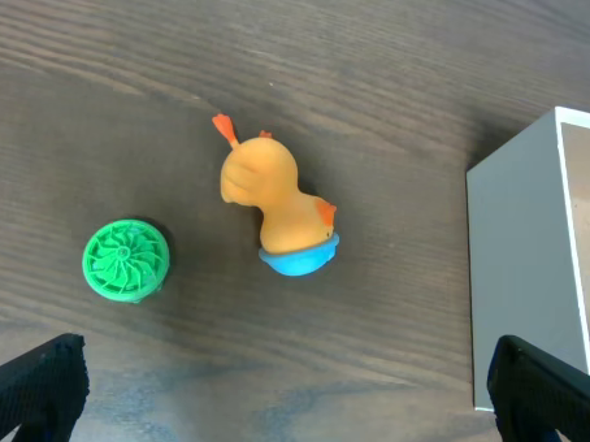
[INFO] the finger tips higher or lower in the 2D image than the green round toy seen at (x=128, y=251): lower
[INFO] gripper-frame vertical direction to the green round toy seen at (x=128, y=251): down
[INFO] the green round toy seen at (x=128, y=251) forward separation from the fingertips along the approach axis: 0.15 meters
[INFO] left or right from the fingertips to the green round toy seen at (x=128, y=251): left
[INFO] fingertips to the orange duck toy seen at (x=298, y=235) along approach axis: 0.16 meters
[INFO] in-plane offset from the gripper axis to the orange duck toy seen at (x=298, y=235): 0.01 meters right; 0.06 meters down
